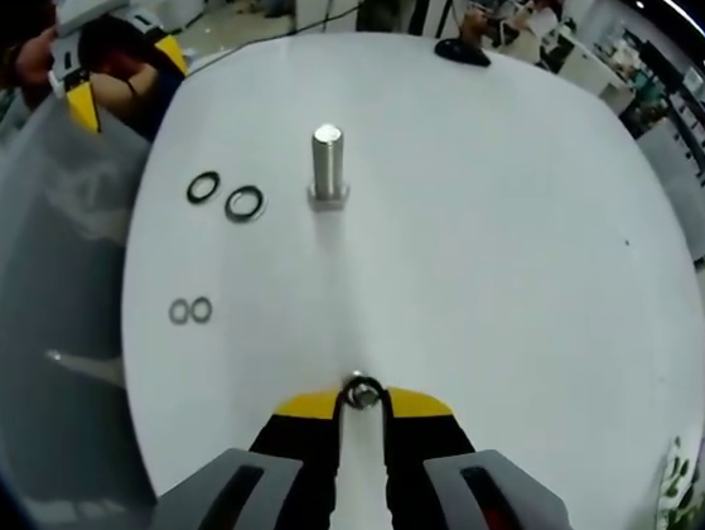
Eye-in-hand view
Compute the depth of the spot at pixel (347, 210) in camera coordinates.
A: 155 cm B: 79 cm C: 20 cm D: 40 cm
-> C: 20 cm
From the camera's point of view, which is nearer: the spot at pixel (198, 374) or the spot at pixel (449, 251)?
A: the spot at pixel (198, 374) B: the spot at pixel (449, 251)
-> A: the spot at pixel (198, 374)
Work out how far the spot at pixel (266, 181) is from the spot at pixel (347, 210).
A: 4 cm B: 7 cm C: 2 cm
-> B: 7 cm
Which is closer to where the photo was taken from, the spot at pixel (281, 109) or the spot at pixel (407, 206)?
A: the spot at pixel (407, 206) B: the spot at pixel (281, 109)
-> A: the spot at pixel (407, 206)
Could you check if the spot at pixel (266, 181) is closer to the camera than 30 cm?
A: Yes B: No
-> A: Yes
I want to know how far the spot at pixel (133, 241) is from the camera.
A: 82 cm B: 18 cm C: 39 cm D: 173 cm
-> B: 18 cm
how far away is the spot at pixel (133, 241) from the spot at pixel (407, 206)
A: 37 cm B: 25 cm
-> B: 25 cm
